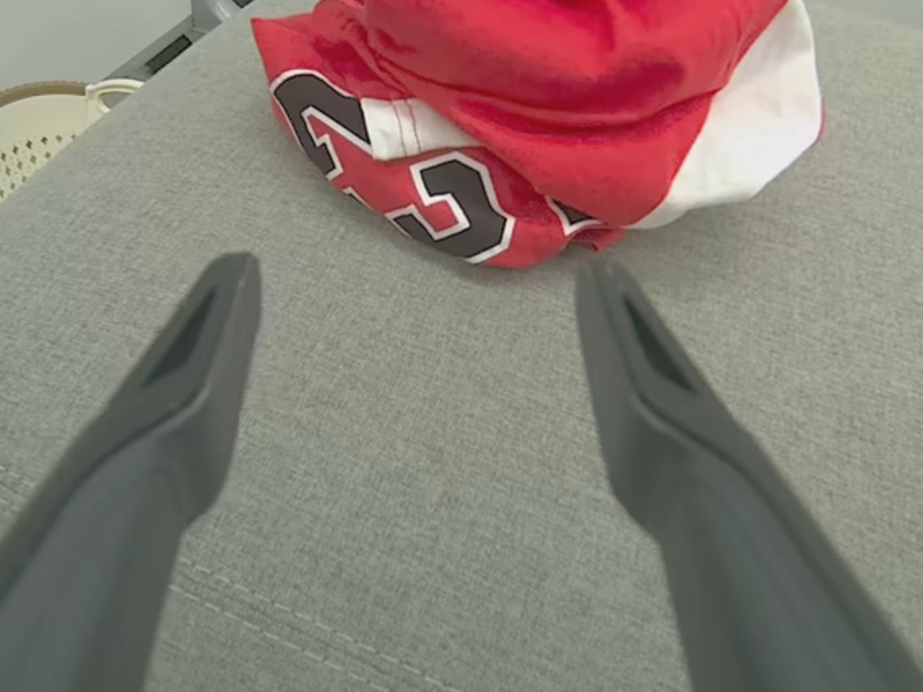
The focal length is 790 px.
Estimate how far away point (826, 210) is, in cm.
32.4
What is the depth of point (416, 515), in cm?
23.3
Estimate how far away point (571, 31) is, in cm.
24.6
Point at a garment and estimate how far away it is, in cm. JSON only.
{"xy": [543, 83], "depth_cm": 24.5}
